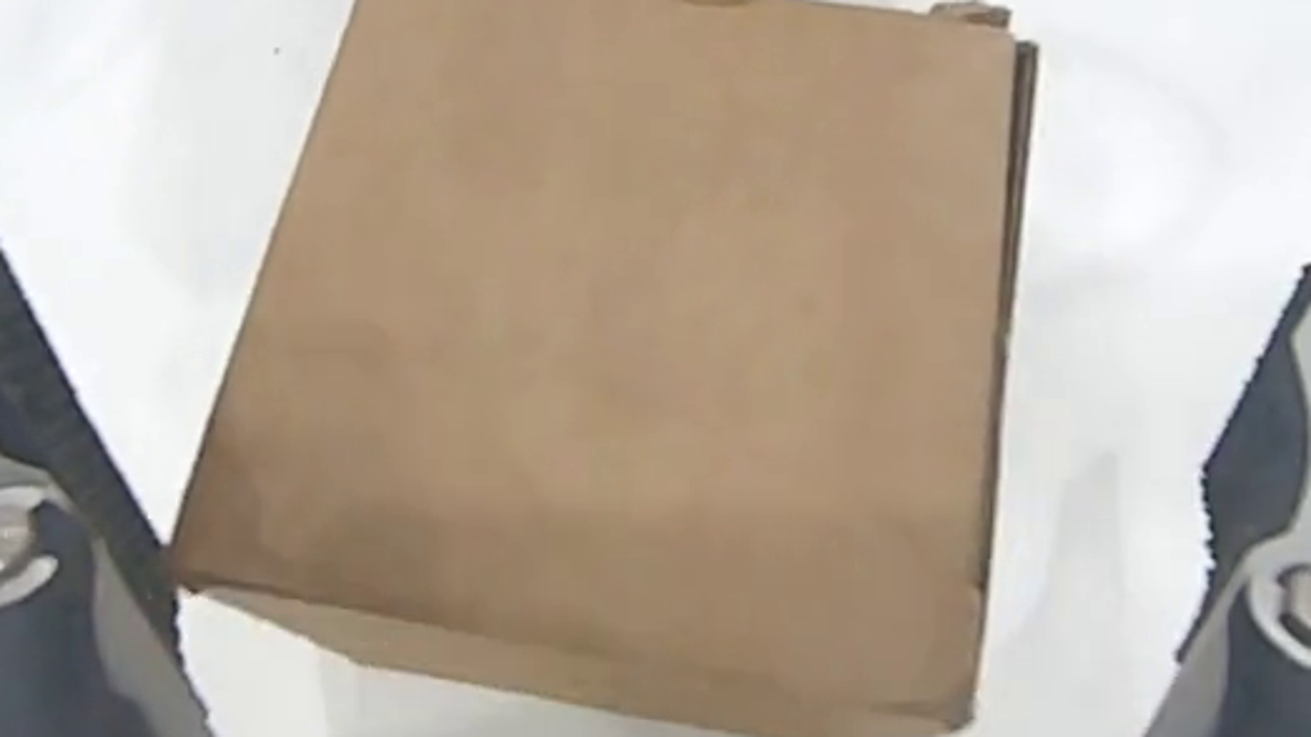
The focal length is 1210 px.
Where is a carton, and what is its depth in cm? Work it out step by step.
Position in the image: (620, 349)
Endpoints: (250, 306), (1002, 393)
Apparent size = √((1002 − 250)² + (393 − 306)²) = 757 px
Actual size ≈ 7.9 cm
Distance from the camera = focal length × actual size / apparent size = 1210 × 7.9 / 757 = 12.6 cm
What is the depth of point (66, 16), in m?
0.245
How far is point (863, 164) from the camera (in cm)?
13.4
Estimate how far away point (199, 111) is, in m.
0.235
